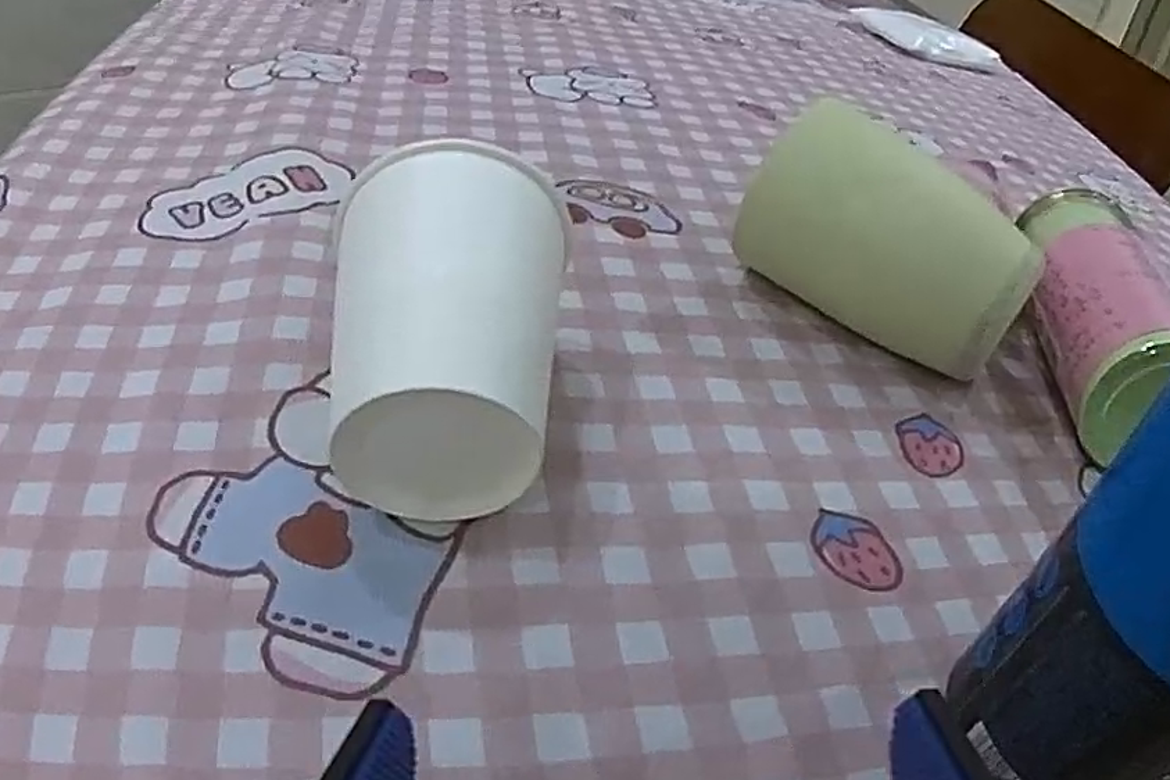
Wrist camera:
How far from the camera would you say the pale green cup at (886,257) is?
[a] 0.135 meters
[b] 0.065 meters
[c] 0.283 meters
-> [c] 0.283 meters
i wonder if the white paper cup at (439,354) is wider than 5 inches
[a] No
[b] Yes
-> [a] No
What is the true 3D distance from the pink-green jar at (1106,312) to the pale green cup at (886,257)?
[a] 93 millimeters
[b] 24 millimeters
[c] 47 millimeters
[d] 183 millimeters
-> [a] 93 millimeters
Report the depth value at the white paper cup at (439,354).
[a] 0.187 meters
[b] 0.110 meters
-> [a] 0.187 meters
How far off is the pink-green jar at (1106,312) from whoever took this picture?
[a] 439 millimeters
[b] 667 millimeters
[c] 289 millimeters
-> [c] 289 millimeters
